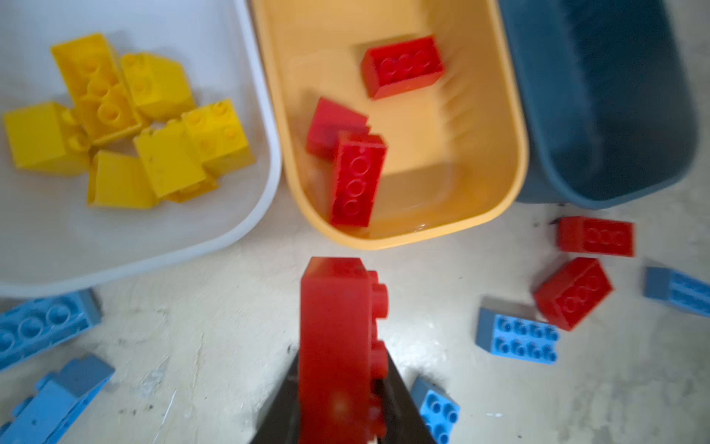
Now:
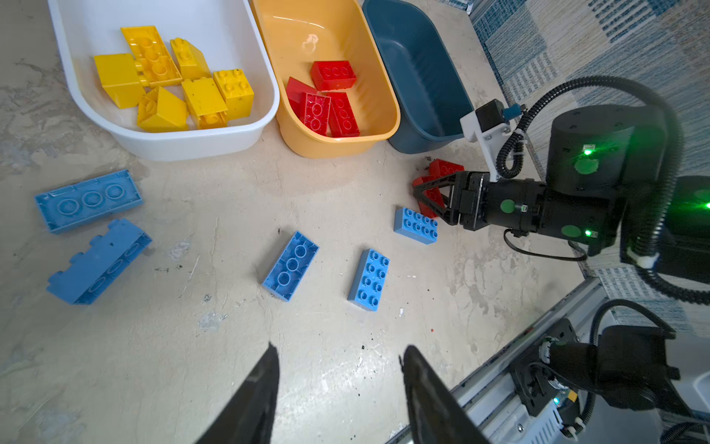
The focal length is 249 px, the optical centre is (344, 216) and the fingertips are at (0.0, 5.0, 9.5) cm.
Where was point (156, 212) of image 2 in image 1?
[121, 330]
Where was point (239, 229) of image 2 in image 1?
[231, 349]
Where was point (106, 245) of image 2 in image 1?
[27, 425]
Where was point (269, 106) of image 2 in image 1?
[264, 181]
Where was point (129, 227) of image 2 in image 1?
[61, 389]
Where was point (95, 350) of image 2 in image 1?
out of view
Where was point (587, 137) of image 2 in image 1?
out of view
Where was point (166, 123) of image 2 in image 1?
[121, 206]
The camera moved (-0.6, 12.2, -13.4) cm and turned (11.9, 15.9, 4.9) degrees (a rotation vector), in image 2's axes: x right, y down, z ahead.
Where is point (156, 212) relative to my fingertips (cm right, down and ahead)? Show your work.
Match in image 1: (121, 330)
Lens distortion: small
With the camera's turn undone = (121, 330) rotated by (-11.9, -15.9, -4.9) degrees = (-99, 510)
Parallax in y = 510 - 212 = 298 px
Pixels from centre = 510 - 216 = 294 px
Depth = (focal length × move down - pixels from centre × move ahead) / parallax = (249 × 12.2 - 294 × (-13.4)) / 298 = (3037.8 - (-3939.6)) / 298 = 6977.4 / 298 = 23.4 cm
Right of the camera = (x - centre x) × depth / focal length = (156 - 344) × 23.4 / 249 = -17.7 cm
Down from the camera = (y - centre y) × depth / focal length = (212 - 216) × 23.4 / 249 = -0.4 cm
Offset = (right, down, depth) - fingertips = (-17.7, -0.4, 23.4) - (0.0, 5.0, 9.5) = (-17.7, -5.4, 13.9) cm
Between the fingers? no
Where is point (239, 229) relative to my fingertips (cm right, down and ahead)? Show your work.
Match in image 1: (231, 349)
Lens distortion: small
With the camera's turn undone = (231, 349) rotated by (-11.9, -15.9, -4.9) degrees = (121, 482)
Parallax in y = 482 - 229 = 253 px
Pixels from centre = 482 - 216 = 266 px
Depth = (focal length × move down - pixels from centre × move ahead) / parallax = (249 × 12.2 - 266 × (-13.4)) / 253 = (3037.8 - (-3564.4)) / 253 = 6602.2 / 253 = 26.1 cm
Right of the camera = (x - centre x) × depth / focal length = (239 - 344) × 26.1 / 249 = -11.0 cm
Down from the camera = (y - centre y) × depth / focal length = (229 - 216) × 26.1 / 249 = 1.4 cm
Offset = (right, down, depth) - fingertips = (-11.0, 1.4, 26.1) - (0.0, 5.0, 9.5) = (-11.0, -3.6, 16.6) cm
Between the fingers? no
